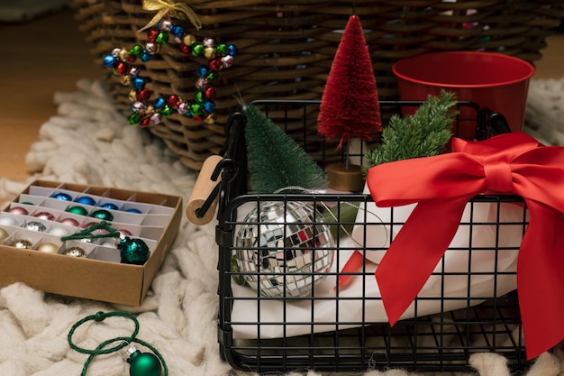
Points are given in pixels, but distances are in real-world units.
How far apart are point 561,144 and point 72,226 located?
2.31ft

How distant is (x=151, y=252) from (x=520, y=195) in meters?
0.37

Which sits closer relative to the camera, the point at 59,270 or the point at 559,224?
the point at 559,224

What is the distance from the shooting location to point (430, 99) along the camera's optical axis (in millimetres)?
741

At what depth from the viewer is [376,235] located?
0.68m

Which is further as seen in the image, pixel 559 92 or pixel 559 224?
pixel 559 92

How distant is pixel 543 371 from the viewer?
63 cm

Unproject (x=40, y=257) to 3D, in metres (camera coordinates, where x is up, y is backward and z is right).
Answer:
(-0.07, -0.74, -0.24)

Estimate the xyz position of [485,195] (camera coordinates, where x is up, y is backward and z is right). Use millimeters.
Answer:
(-6, -605, 163)

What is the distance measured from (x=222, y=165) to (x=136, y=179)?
15.9 inches

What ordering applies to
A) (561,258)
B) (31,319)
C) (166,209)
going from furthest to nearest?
(166,209) → (31,319) → (561,258)

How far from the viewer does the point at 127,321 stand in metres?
0.73

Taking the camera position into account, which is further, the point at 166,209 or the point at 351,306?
the point at 166,209

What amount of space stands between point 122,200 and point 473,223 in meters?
0.46

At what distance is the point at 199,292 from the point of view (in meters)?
0.77

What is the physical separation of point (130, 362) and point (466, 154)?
1.10ft

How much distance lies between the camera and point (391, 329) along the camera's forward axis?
2.29 feet

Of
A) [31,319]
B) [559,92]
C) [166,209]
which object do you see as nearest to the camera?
[31,319]

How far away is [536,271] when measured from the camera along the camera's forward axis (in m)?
0.59

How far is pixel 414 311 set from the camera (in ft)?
2.14

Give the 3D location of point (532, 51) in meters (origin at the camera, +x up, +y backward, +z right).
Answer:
(0.19, -1.05, 0.35)

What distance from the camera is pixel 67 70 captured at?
1519mm

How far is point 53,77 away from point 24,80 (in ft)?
0.18
